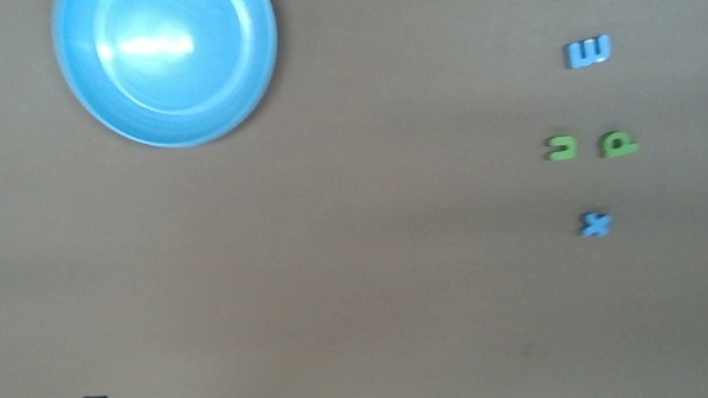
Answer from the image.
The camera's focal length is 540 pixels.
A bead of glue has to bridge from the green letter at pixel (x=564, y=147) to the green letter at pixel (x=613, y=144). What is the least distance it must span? Roughly 1.0 in.
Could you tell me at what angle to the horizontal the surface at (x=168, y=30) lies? Roughly 1 degree.
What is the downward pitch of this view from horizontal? Roughly 76 degrees.
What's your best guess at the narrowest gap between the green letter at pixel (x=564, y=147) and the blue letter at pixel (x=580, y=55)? Roughly 2.6 in.
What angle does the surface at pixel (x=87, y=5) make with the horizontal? Roughly 25 degrees.
